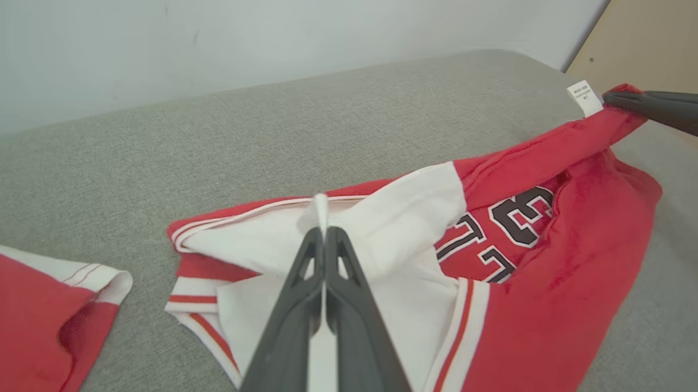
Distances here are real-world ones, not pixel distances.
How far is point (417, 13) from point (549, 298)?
62.5 cm

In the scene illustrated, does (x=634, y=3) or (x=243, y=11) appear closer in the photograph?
(x=243, y=11)

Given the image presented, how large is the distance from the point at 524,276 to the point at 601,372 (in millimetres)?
70

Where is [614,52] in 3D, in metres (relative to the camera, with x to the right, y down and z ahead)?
(0.866, -0.472, 1.126)

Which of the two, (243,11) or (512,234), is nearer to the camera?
(512,234)

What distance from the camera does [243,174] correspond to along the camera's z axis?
236mm

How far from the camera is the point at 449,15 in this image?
0.732 meters

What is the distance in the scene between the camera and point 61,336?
0.131 meters

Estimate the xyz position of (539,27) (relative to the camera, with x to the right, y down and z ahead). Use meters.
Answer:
(0.553, -0.494, 1.002)

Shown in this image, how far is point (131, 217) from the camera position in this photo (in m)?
0.192

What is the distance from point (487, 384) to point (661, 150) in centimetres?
44.3

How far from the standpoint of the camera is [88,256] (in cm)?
16.9

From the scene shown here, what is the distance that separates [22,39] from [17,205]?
26.7cm

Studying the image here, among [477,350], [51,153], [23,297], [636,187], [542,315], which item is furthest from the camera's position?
[636,187]

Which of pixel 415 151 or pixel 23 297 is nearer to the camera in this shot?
pixel 23 297

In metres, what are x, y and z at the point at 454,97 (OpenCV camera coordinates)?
(0.125, -0.117, 0.406)

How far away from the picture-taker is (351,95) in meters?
0.370

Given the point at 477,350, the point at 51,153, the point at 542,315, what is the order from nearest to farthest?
1. the point at 477,350
2. the point at 542,315
3. the point at 51,153

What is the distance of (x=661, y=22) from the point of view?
0.983m

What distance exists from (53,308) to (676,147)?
0.655 m

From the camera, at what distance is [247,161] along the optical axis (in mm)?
248

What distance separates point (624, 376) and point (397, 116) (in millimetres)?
264

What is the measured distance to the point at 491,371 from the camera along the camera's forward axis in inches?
6.69
